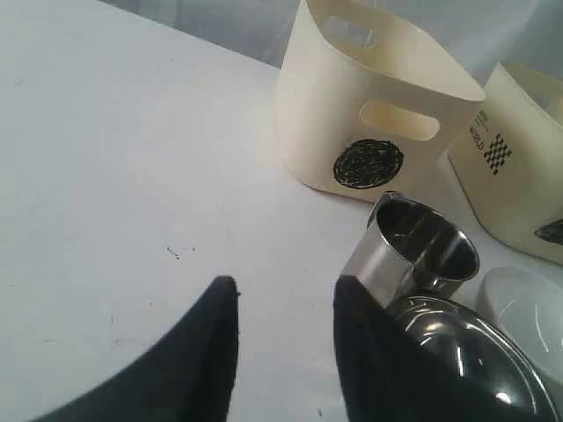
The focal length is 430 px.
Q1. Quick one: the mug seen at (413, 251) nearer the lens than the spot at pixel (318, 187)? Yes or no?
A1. Yes.

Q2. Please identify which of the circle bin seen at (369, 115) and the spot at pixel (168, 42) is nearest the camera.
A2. The circle bin seen at (369, 115), by the look of it.

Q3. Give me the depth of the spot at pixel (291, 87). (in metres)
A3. It's about 0.449 metres away.

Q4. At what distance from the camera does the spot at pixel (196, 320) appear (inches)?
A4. I'd estimate 3.7 inches.

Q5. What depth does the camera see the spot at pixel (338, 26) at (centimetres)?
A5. 61.5 centimetres, roughly.

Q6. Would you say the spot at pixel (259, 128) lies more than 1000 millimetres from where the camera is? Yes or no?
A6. No.

